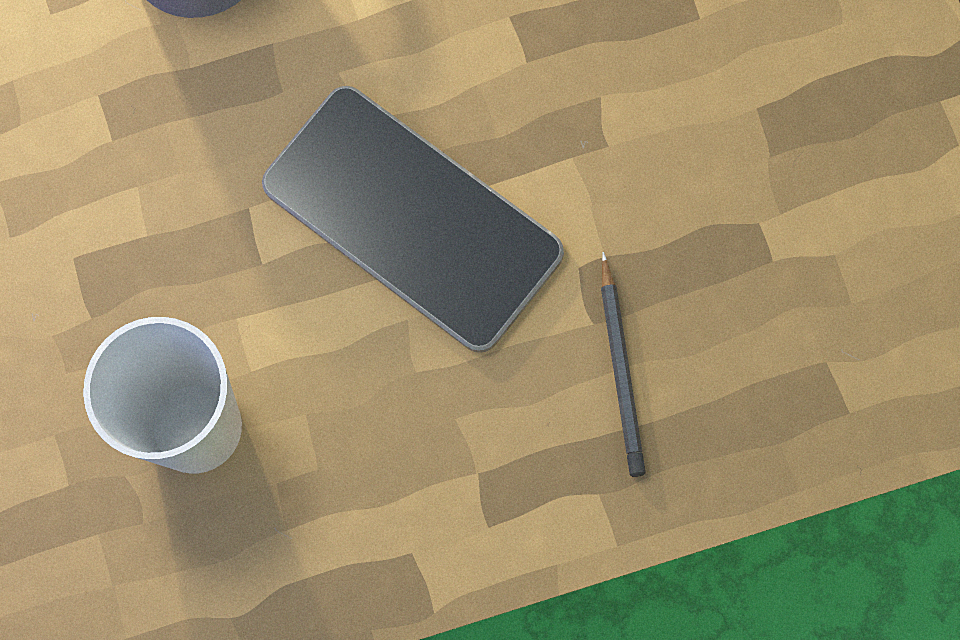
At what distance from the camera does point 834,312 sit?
3.753 ft

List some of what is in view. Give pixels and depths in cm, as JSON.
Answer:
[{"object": "phone", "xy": [413, 218], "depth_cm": 116.4}]

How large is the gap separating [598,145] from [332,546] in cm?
25.0

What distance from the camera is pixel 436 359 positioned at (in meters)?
1.153

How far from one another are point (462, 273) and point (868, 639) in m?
0.756

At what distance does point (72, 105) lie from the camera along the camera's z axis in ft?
3.942

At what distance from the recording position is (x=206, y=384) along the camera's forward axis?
1.150 metres

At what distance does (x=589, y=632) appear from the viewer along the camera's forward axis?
70.87 inches

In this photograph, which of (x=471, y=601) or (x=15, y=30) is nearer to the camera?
(x=471, y=601)

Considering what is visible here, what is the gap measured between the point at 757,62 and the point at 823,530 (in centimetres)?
70.9

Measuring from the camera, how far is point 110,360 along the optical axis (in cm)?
107.8

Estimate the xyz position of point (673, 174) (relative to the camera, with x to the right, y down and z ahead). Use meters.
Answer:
(0.100, -0.076, 1.168)

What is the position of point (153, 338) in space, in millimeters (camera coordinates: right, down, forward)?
(-158, 9, 1086)

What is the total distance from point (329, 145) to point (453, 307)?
110 mm

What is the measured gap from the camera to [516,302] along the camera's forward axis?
1.149 meters

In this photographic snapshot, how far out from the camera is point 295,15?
1.204 metres
